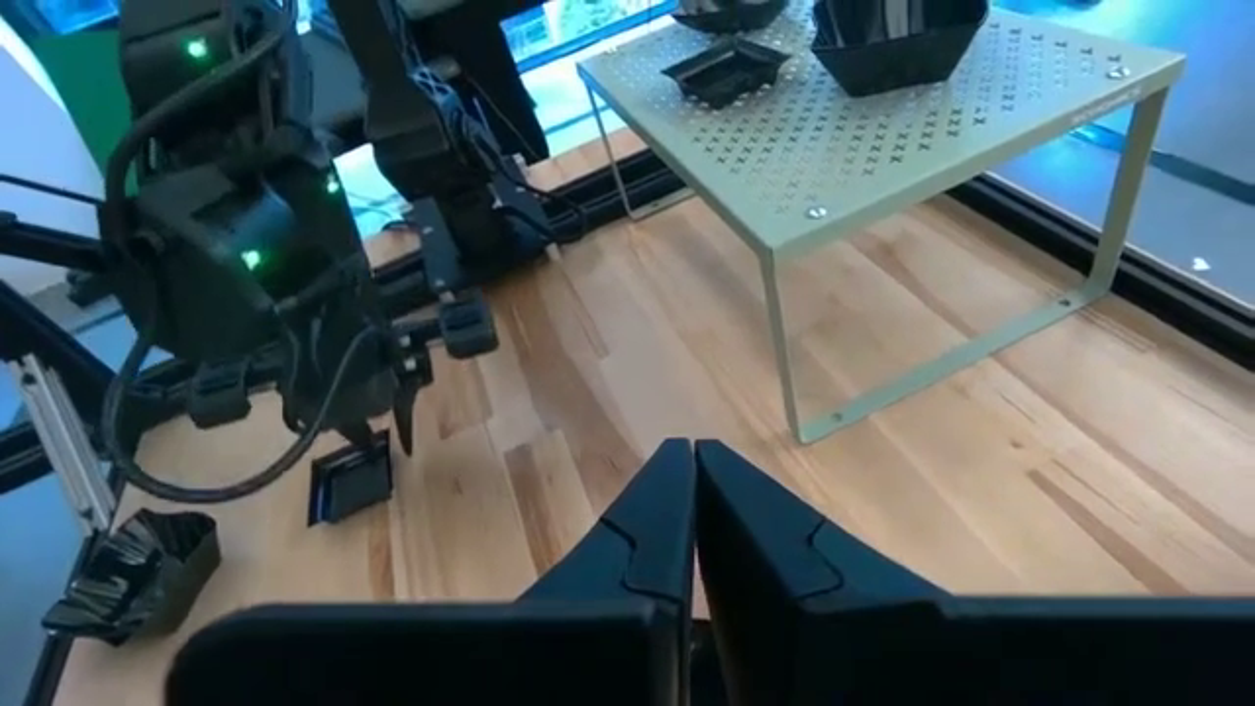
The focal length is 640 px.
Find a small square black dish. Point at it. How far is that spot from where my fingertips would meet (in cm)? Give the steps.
Where the fingertips would meet: pixel (701, 460), depth ≈ 10.9 cm
Small square black dish: pixel (726, 71), depth ≈ 40.2 cm
Ahead = object depth − fingertip depth = 40.2 − 10.9 = 29.3 cm
Right of the fingertips ≈ 4.4 cm
Down from the fingertips ≈ -19.7 cm
Distance = √(ahead² + right² + down²) = √(29.3² + 4.4² + (-19.7)²) = 35.6 cm
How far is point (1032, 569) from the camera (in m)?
0.305
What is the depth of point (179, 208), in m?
0.262
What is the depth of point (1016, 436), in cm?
35.6
